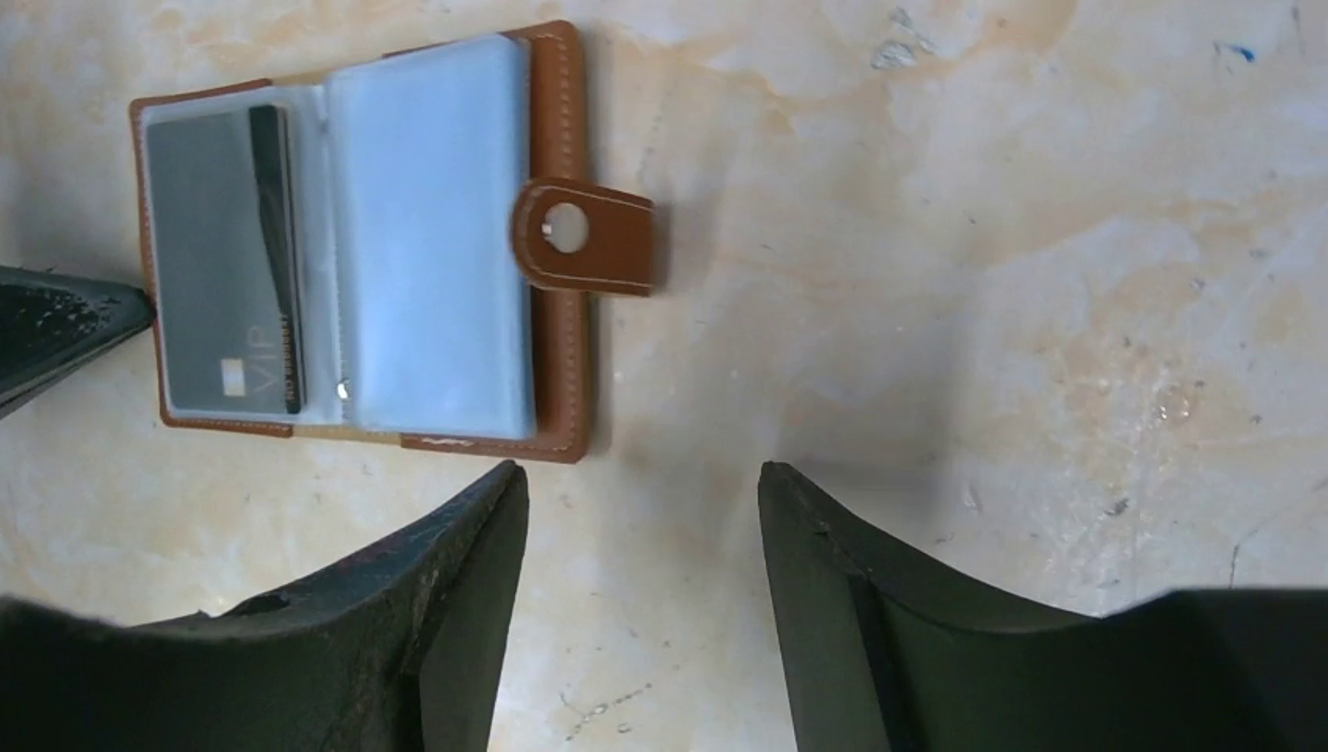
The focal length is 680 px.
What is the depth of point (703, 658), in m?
0.17
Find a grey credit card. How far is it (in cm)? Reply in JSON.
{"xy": [218, 155], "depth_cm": 19.2}
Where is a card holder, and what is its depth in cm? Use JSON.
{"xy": [578, 238], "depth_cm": 14.1}
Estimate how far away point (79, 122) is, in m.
0.23
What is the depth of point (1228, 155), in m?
0.12
